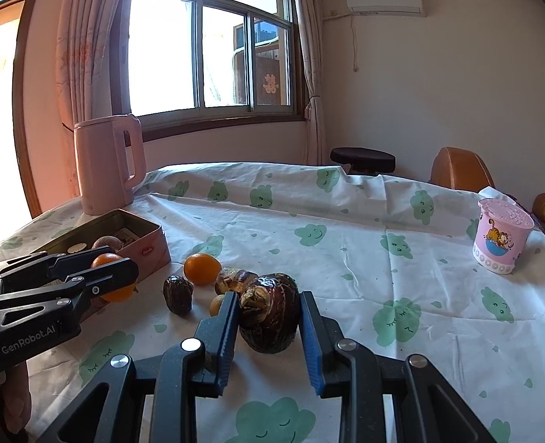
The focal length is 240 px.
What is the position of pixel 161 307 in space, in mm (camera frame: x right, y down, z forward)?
(-111, 85, 212)

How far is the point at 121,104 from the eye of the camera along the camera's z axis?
965mm

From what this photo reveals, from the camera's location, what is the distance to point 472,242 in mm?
301

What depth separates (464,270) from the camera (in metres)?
0.245

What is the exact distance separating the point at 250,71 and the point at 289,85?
544 mm

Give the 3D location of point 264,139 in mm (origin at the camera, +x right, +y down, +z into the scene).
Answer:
(-62, -679, 1909)

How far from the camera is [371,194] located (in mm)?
381

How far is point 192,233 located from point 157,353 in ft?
0.686

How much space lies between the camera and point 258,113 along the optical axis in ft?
6.099

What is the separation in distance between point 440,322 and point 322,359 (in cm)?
19.0

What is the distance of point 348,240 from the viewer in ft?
1.063

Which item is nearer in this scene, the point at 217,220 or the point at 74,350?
the point at 74,350

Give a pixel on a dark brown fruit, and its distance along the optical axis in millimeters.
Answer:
(270, 313), 100 millimeters

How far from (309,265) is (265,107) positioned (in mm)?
1952

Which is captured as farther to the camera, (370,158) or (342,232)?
(370,158)

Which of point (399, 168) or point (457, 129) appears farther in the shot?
point (399, 168)

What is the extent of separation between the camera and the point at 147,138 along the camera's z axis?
1153 mm

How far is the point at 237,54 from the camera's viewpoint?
1.576 metres
